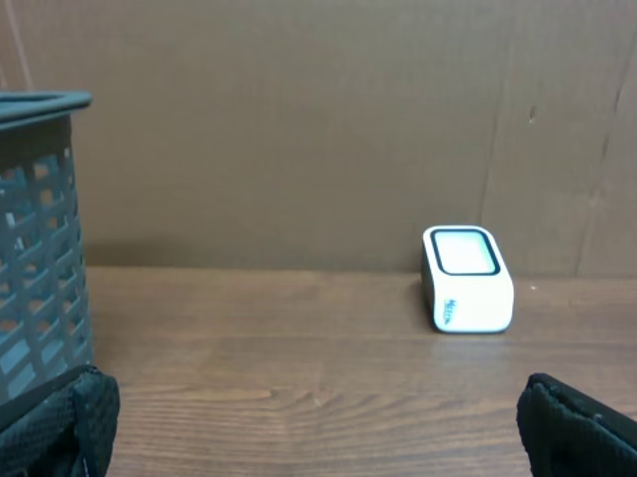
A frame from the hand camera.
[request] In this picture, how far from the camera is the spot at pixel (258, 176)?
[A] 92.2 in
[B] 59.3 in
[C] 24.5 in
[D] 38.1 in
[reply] [C]
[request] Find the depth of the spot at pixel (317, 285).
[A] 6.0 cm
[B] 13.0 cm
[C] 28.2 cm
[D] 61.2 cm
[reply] [D]
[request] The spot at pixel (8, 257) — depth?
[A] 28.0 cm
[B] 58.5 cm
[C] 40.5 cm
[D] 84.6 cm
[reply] [A]
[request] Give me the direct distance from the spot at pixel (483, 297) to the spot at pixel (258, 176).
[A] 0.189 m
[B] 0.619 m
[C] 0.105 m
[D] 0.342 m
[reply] [D]
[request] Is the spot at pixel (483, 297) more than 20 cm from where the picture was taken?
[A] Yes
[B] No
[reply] [A]
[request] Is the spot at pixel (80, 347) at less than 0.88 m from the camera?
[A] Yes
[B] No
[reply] [A]
